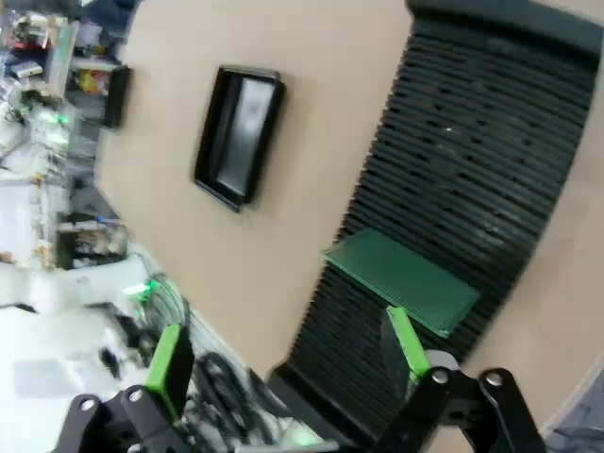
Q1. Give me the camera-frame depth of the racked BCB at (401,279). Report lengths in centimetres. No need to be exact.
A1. 27 centimeters

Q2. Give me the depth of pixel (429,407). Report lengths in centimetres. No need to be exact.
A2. 8 centimeters

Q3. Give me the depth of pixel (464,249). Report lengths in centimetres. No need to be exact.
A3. 27 centimeters

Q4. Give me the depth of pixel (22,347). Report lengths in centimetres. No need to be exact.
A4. 211 centimeters

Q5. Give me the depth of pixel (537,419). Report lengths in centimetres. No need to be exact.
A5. 24 centimeters

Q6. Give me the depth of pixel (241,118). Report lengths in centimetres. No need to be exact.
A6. 47 centimeters

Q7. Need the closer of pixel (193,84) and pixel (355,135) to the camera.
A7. pixel (355,135)

